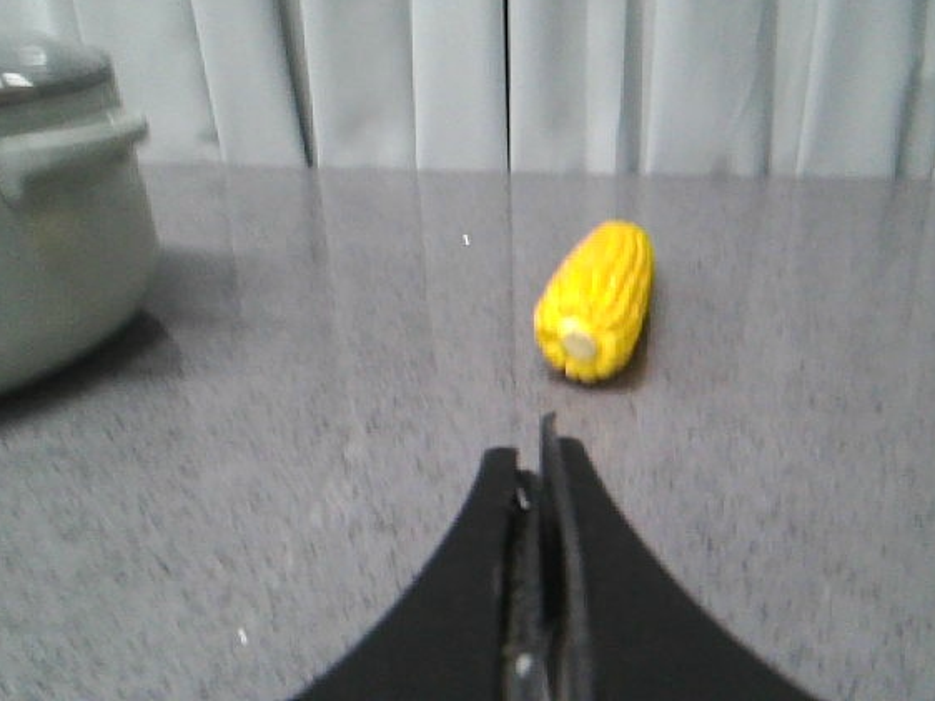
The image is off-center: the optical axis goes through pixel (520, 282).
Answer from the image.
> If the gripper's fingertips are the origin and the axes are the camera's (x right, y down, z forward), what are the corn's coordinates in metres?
0.030, -0.018, 0.270
